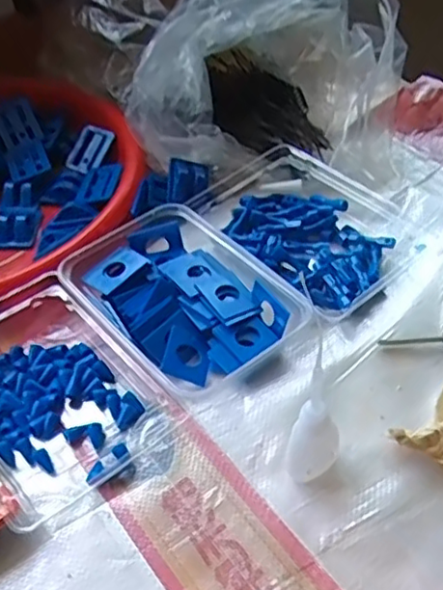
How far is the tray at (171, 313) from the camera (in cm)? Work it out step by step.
Edges: (104, 237), (263, 366)
Actual span ~ 14.7 cm
Apparent span = sqrt((263 - 104)**2 + (366 - 237)**2) = 205 px
Focal length ~ 630 px
Distance = focal length * actual span / apparent span = 630 * 14.7 / 205 = 45.2 cm
